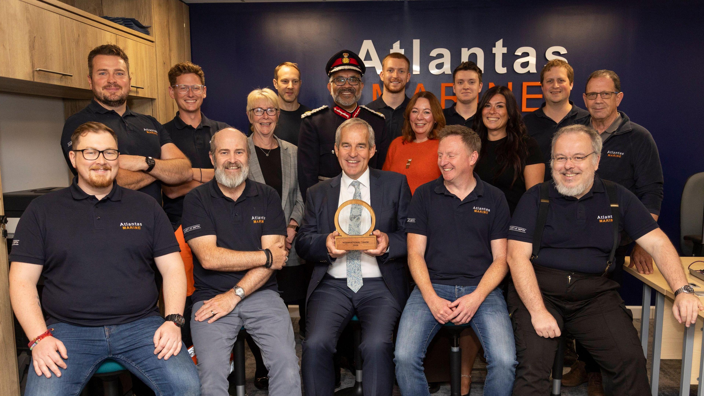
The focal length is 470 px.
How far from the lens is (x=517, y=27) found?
4.66 m

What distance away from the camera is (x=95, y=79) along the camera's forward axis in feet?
9.78

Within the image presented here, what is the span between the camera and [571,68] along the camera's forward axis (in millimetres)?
3934

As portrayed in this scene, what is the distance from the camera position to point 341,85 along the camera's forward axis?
356 centimetres

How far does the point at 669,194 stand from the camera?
15.3 ft

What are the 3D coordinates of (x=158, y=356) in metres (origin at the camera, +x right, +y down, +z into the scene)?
(-0.91, 0.75, 2.24)

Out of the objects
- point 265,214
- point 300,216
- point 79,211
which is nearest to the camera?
point 79,211

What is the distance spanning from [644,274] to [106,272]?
299cm

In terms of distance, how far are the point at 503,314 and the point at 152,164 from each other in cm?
225

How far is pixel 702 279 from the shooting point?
8.68ft

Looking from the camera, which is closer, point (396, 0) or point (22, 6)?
point (22, 6)

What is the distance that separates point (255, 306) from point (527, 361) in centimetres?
144

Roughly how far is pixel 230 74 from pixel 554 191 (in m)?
3.51

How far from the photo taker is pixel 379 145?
142 inches

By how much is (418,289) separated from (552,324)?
73 cm

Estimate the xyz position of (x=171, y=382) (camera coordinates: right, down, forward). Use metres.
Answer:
(-0.83, 0.85, 2.19)

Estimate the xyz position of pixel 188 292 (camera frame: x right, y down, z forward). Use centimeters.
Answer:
(-98, 56, 284)

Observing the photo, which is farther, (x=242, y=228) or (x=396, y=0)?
(x=396, y=0)

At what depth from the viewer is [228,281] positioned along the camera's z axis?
8.75 feet

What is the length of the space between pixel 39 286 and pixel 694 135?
565 cm

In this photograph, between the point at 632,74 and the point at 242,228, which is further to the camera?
the point at 632,74

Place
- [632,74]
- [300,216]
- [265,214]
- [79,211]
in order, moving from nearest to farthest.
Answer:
[79,211]
[265,214]
[300,216]
[632,74]

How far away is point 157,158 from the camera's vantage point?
123 inches
